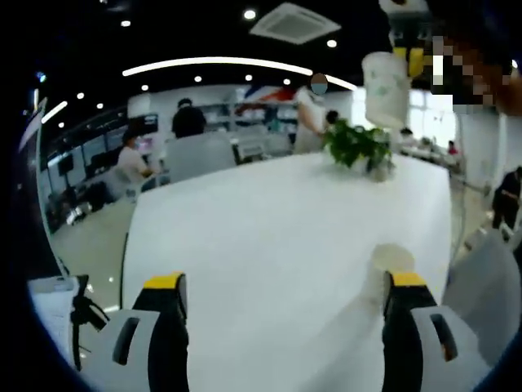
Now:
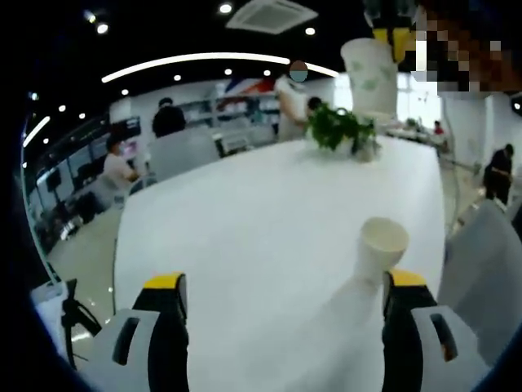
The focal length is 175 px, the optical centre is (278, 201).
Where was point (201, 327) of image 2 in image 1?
[208, 331]
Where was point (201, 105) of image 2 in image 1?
[219, 108]
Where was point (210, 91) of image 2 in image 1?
[230, 96]
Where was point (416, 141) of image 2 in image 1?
[429, 161]
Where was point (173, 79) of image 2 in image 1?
[193, 80]
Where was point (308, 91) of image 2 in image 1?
[327, 104]
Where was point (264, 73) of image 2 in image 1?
[284, 81]
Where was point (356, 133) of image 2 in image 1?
[372, 151]
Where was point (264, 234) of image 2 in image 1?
[277, 246]
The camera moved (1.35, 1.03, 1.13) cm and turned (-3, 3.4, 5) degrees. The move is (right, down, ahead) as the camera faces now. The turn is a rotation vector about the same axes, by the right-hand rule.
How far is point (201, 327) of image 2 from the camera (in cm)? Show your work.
Match in image 1: (208, 331)
Lens distortion: too large to triangulate
Estimated depth ≈ 19.2 cm
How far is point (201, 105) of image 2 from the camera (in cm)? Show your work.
Match in image 1: (219, 108)
Lens distortion: too large to triangulate
Estimated depth ≈ 423.2 cm
